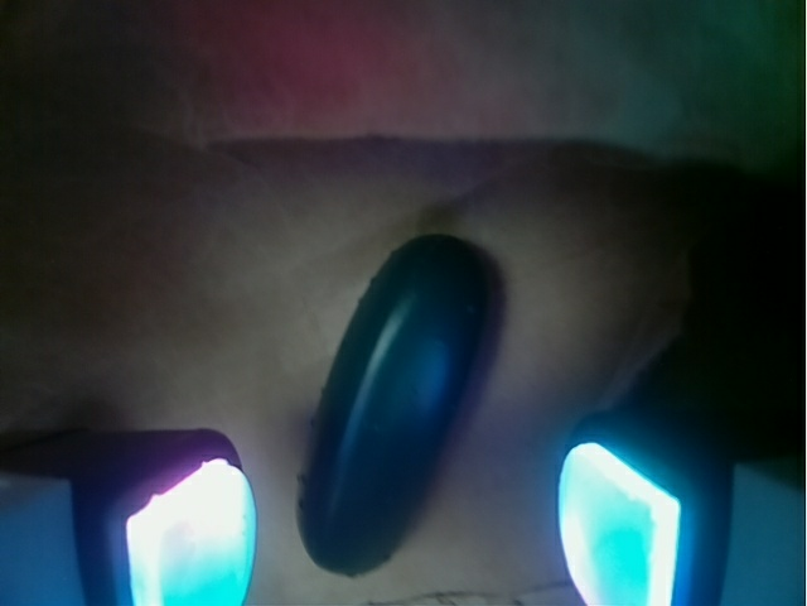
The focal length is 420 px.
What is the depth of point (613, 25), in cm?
7.1
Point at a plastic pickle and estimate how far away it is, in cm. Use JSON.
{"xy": [396, 403], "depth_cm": 6.7}
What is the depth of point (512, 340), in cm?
8.0
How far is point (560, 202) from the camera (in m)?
0.076
